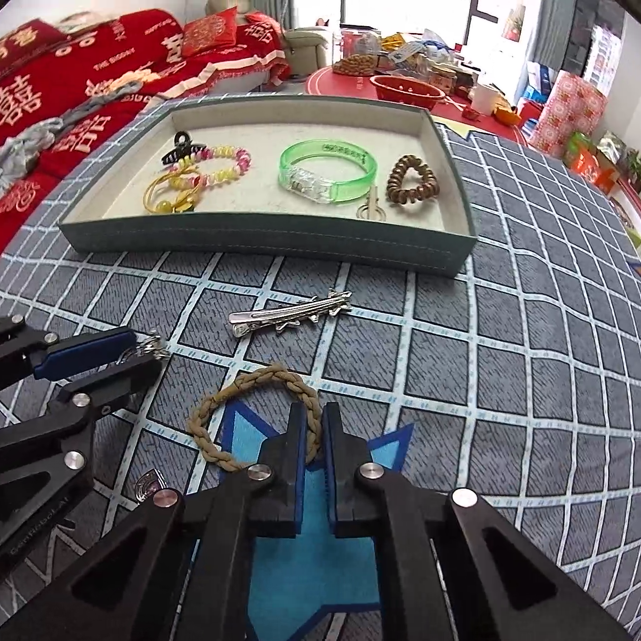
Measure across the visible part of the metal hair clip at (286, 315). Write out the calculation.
Actual size ≈ 6.1 cm
Edges: (231, 328), (347, 301)
Size in the image = √((347 − 231)² + (328 − 301)²) = 119 px
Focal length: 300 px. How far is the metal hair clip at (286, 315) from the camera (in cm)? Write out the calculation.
Distance from the camera = focal length × actual size / size in the image = 300 × 6.1 / 119 = 15.4 cm
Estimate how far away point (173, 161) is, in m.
0.228
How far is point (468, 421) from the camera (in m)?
0.129
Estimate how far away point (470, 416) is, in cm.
13.0
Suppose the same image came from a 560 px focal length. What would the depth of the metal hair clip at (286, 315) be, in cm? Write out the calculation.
Distance from the camera = focal length × actual size / size in the image = 560 × 6.1 / 119 = 28.7 cm
